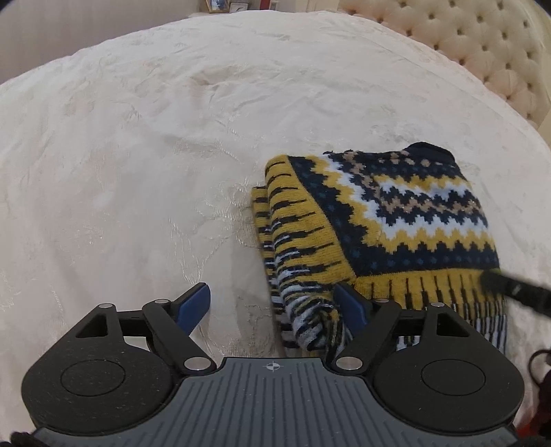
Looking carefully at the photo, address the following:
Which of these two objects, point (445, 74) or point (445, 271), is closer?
point (445, 271)

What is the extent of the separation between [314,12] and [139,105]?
0.970 meters

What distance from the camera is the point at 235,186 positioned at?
20.7 cm

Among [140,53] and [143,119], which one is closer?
[143,119]

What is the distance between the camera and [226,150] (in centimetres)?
23.0

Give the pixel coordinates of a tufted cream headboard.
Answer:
(482,45)

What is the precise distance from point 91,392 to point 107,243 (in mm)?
140

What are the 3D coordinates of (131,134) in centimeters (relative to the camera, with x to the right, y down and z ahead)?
(-14.3, -10.0, 22.5)

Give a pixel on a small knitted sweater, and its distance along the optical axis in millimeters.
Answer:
[395, 220], 173 millimeters

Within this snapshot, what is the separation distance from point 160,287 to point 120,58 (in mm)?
452

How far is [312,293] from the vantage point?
143mm

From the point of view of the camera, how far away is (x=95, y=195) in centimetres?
17.7

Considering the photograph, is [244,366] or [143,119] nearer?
[244,366]

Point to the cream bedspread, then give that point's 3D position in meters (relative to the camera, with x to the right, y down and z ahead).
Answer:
(155,154), at (-0.106, -0.071, 0.213)

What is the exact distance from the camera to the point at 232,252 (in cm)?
17.4

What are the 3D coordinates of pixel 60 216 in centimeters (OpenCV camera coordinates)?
(-17.2, -1.3, 15.9)

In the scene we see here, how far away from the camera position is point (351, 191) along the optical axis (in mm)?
186

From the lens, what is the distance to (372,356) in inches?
2.47

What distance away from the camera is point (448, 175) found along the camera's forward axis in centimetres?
20.9

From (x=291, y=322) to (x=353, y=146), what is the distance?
0.217 metres
